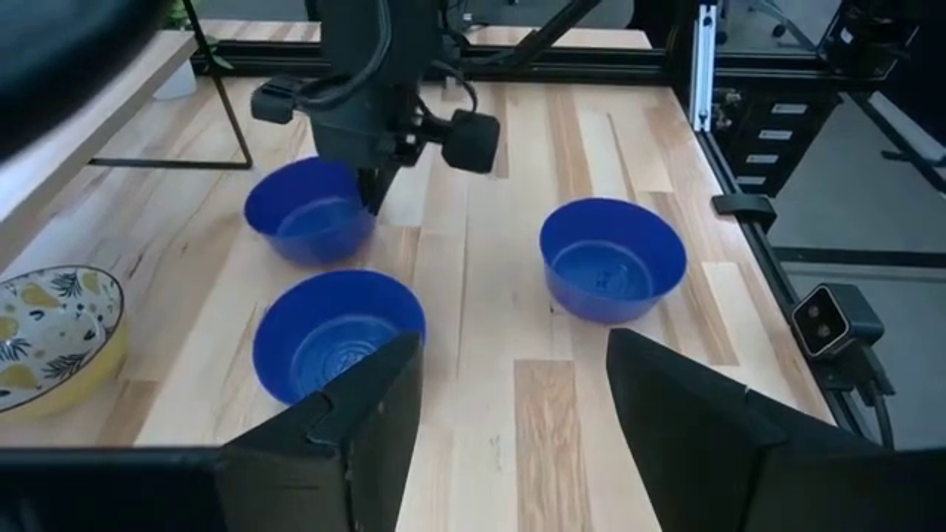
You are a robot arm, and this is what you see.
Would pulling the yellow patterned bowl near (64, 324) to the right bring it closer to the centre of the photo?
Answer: Yes.
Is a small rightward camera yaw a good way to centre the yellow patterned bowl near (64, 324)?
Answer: No.
